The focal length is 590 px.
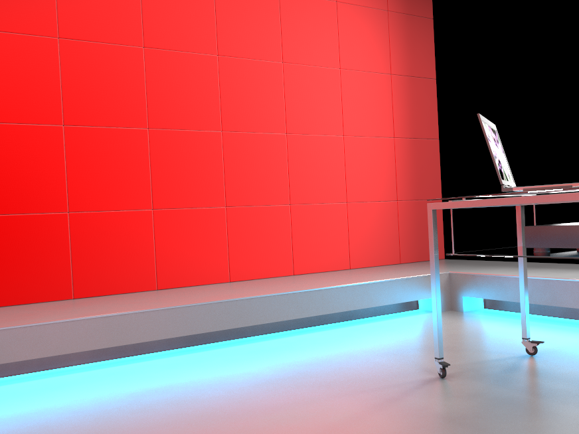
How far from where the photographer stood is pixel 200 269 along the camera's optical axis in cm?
377

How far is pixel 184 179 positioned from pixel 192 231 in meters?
0.33

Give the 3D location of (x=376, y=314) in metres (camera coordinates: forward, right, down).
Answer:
(3.76, 0.55, 0.62)

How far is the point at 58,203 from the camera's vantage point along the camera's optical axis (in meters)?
3.33

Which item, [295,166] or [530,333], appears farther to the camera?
[295,166]

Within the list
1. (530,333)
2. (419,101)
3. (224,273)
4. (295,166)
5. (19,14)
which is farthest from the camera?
(419,101)

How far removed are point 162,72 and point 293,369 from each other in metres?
2.12

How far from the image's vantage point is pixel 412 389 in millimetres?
2130

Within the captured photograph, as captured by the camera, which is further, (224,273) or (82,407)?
(224,273)

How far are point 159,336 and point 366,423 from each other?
1.31m

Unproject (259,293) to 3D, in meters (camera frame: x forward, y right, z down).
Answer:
(3.19, -0.16, 0.42)

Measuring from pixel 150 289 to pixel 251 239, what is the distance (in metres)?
0.77

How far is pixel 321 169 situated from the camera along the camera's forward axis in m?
4.30

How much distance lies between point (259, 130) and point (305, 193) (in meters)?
0.56

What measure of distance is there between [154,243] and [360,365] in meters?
1.66

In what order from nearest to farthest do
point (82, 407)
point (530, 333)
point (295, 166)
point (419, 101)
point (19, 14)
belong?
point (82, 407) < point (530, 333) < point (19, 14) < point (295, 166) < point (419, 101)

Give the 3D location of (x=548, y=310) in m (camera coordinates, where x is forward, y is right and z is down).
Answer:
(3.46, 1.51, 0.55)

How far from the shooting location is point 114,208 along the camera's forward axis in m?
3.50

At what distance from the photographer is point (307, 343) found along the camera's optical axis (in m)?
3.03

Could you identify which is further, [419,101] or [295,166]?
[419,101]

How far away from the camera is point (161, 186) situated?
3.66 metres

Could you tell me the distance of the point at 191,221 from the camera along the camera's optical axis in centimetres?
375

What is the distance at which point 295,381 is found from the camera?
2308 millimetres
